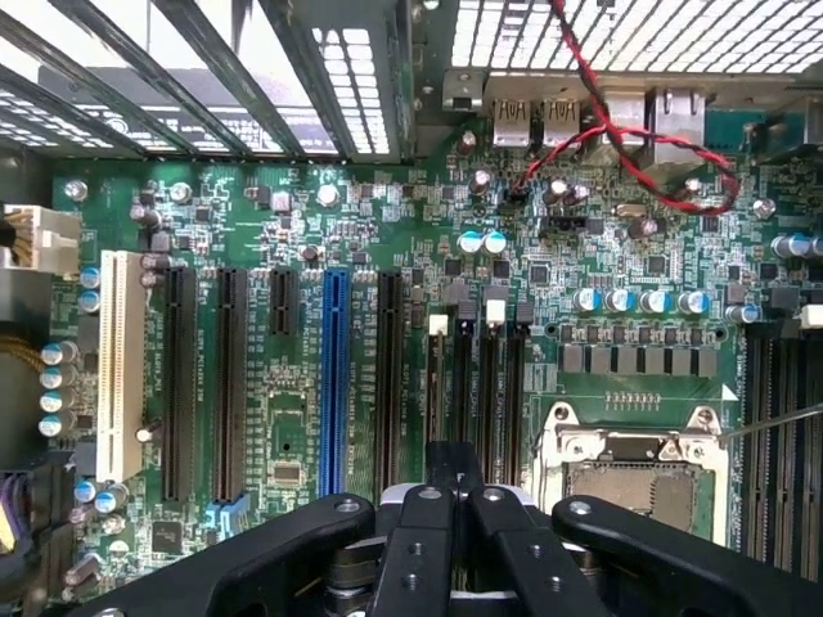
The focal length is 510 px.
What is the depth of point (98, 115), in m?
0.16
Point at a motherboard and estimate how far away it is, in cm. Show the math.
Location: (275, 328)
Edge pixels: (49, 376), (746, 324)
Apparent size = sqrt((746 - 49)^2 + (376 - 324)^2) = 699 px
Real size: about 27.1 cm
Distance = focal length * real size / apparent size = 510 * 27.1 / 699 = 19.8 cm
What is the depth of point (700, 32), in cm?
13.7
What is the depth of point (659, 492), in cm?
19.6
